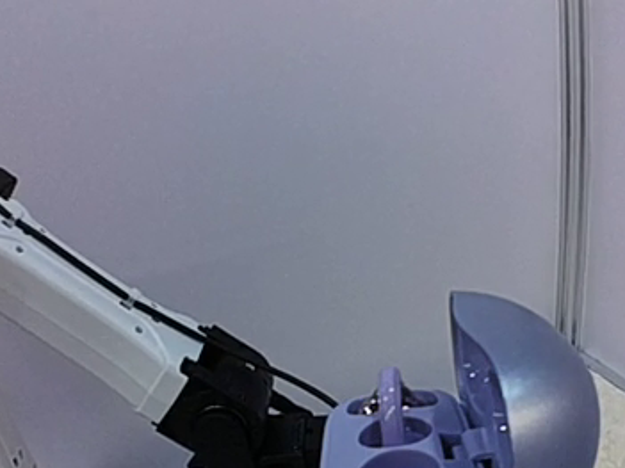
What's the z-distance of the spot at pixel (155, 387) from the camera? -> Approximately 37.4 cm
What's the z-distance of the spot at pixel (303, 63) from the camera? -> Approximately 66.9 cm
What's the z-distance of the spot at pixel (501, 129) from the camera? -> Approximately 77.1 cm
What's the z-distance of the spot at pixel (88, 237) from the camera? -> Approximately 64.2 cm
